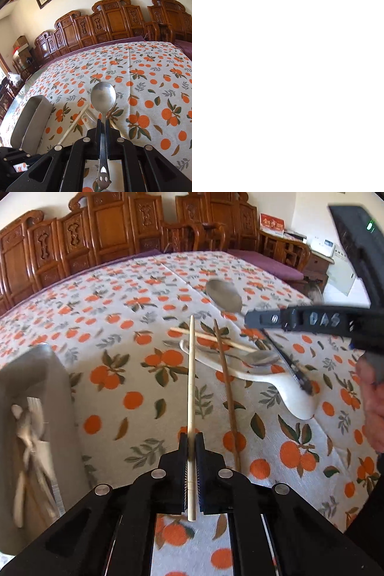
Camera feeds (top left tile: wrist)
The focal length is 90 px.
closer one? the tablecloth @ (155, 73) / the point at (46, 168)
point at (46, 168)
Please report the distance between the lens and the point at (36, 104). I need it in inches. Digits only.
12
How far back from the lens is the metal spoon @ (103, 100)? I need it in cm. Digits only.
14
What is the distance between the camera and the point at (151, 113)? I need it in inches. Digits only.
6
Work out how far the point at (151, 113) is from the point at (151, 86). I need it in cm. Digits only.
8
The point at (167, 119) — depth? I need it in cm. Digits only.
13
